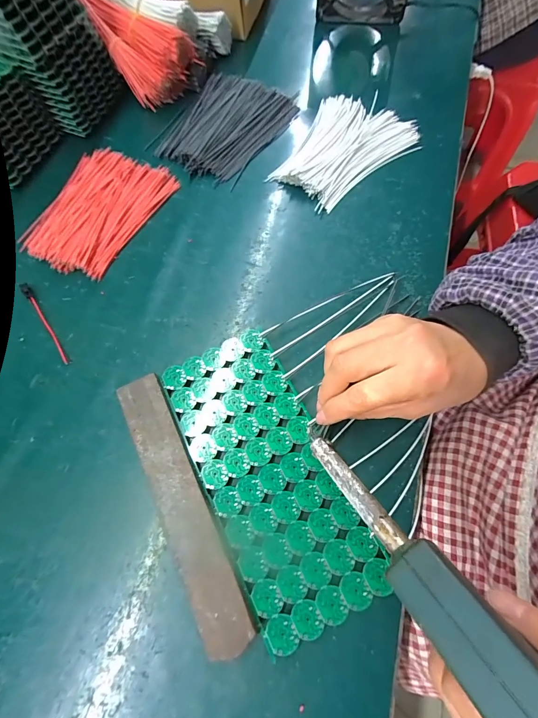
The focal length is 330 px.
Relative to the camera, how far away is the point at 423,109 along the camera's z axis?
0.396m

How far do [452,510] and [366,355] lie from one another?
18.0cm

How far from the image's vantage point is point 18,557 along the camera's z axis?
237 mm

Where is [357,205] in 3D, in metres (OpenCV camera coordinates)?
(0.094, -0.163, 0.350)

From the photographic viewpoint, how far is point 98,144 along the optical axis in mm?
421

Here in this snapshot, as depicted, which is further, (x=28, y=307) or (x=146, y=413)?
(x=28, y=307)

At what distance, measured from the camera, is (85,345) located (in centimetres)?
30.3

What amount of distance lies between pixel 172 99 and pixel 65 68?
0.398ft

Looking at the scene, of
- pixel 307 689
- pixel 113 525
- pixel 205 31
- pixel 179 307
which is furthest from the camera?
pixel 205 31

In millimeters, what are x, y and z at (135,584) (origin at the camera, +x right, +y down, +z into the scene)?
(-95, 160, 227)

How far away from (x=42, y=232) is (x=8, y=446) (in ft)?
0.736

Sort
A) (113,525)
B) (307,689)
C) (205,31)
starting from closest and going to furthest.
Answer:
(307,689)
(113,525)
(205,31)

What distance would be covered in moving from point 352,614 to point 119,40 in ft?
2.073

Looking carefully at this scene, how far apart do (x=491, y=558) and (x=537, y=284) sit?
0.713 feet

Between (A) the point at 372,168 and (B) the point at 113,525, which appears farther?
(A) the point at 372,168

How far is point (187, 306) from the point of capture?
1.031 ft

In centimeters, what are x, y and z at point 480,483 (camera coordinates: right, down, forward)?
(19.0, 11.2, 29.3)

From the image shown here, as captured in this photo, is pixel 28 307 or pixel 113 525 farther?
pixel 28 307

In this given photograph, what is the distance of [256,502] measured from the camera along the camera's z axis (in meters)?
0.238

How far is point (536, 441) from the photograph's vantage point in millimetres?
278

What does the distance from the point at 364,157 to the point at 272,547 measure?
0.393 meters

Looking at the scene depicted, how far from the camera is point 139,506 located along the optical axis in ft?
0.807

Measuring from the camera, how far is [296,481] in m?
0.242
